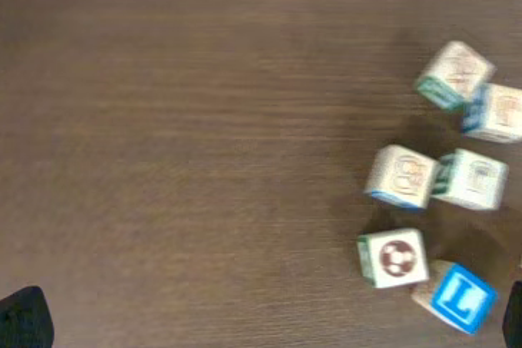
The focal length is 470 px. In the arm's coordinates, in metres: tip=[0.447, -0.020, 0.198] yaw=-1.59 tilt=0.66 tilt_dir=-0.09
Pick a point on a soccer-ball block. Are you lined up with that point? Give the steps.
Soccer-ball block: at (392, 257)
Spot straight below the gripper: (261, 264)
Offset right in the image: about 0.076 m
Offset up in the image: about 0.006 m
Image right, in the arm's axes = (cos(yaw), sin(yaw)) = (cos(-1.59), sin(-1.59)) = (-0.019, -1.000)
Image up, in the arm's axes = (-sin(yaw), cos(yaw)) = (1.000, -0.019)
Move = offset right * image right + offset up * image up = 0.076 * (-0.019, -1.000) + 0.006 * (1.000, -0.019) = (0.005, -0.076) m
New position = tip + move = (0.447, -0.020) + (0.005, -0.076) = (0.452, -0.096) m
Length of the move = sqrt(0.005^2 + (-0.076)^2) = 0.076 m
Lined up (within 0.02 m)? 0.076 >= 0.02, so no
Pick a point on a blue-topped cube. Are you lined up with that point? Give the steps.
Blue-topped cube: at (456, 295)
Spot straight below the gripper: (261, 264)
Offset right in the image: about 0.114 m
Offset up in the image: about -0.016 m
Image right, in the arm's axes = (cos(yaw), sin(yaw)) = (cos(-1.59), sin(-1.59)) = (-0.019, -1.000)
Image up, in the arm's axes = (-sin(yaw), cos(yaw)) = (1.000, -0.019)
Move = offset right * image right + offset up * image up = 0.114 * (-0.019, -1.000) + (-0.016) * (1.000, -0.019) = (-0.018, -0.114) m
New position = tip + move = (0.447, -0.020) + (-0.018, -0.114) = (0.429, -0.134) m
Length of the move = sqrt((-0.018)^2 + (-0.114)^2) = 0.115 m
Lined up (within 0.02 m)? 0.115 >= 0.02, so no
